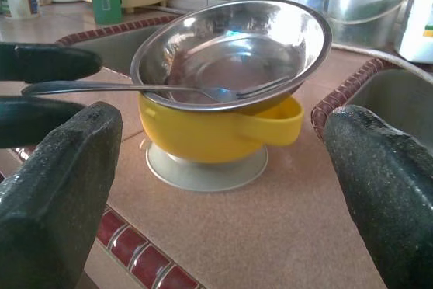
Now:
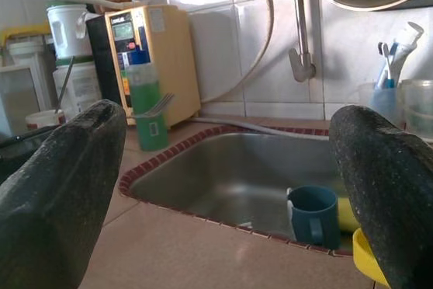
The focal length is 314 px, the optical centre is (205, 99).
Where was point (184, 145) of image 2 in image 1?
[135, 25]
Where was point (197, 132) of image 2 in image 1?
[153, 17]
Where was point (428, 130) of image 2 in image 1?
[336, 35]
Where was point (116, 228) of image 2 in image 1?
hidden
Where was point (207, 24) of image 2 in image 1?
out of view
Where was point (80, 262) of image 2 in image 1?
on the gripper
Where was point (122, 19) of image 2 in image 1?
out of view
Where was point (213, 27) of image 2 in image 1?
out of view
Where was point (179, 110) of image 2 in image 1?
out of view
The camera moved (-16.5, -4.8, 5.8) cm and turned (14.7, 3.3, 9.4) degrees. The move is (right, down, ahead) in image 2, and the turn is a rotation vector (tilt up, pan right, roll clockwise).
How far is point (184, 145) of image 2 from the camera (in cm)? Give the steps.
In image 1: (135, 25)
Lens distortion: small
With the camera's turn undone = (135, 25) rotated by (-14.7, -3.3, -9.4) degrees = (113, 120)
Parallax in x = 113 - 184 = -71 px
Pixels from centre = 113 - 205 = -92 px
Depth = (focal length * move right - pixels from centre * move ahead) / parallax = (314 * (-16.5) - (-92) * 5.8) / (-71) = (-5181 - (-533.6)) / (-71) = -4647.4 / (-71) = 65.5 cm
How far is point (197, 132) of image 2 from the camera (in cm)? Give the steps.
In image 1: (153, 17)
Lens distortion: small
With the camera's turn undone = (153, 17) rotated by (-14.7, -3.3, -9.4) degrees = (130, 109)
Parallax in x = 130 - 197 = -67 px
Pixels from centre = 130 - 205 = -75 px
Depth = (focal length * move right - pixels from centre * move ahead) / parallax = (314 * (-16.5) - (-75) * 5.8) / (-67) = (-5181 - (-435)) / (-67) = -4746 / (-67) = 70.8 cm
